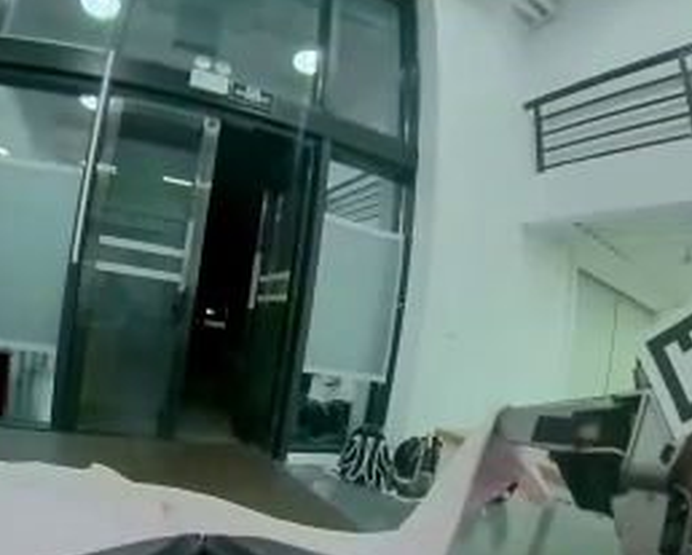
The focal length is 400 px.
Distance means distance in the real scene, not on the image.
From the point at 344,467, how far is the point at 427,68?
3.462 metres

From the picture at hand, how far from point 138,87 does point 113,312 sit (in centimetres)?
156.0

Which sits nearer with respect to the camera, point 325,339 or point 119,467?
point 119,467

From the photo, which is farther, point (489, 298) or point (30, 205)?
point (489, 298)

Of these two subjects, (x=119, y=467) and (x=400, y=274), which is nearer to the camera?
(x=119, y=467)

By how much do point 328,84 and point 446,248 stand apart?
1.626 meters

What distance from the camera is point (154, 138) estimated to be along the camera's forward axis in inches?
98.45

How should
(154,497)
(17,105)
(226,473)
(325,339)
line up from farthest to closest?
(325,339)
(17,105)
(226,473)
(154,497)

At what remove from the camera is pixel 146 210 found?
2.439m

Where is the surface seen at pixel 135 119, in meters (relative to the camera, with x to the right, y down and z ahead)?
(-1.334, -1.126, 2.434)

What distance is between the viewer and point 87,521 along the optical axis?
310 millimetres

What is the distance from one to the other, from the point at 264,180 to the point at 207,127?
0.693 m

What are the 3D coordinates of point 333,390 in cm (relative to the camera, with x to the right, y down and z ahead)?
(-7.2, 92.1, 333.6)

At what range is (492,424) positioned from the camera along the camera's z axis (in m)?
0.328

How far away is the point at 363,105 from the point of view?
3635 mm

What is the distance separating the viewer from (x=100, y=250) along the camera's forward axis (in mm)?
2252

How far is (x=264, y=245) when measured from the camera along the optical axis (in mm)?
3428

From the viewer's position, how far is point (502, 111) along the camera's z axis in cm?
406.1

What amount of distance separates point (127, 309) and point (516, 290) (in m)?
3.403

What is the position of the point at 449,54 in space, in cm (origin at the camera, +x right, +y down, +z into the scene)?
(102.5, -200.7, 373.6)

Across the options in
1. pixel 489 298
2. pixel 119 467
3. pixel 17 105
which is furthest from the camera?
pixel 489 298

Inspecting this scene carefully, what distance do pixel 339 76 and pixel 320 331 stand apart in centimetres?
218.0

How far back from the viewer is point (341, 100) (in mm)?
3493
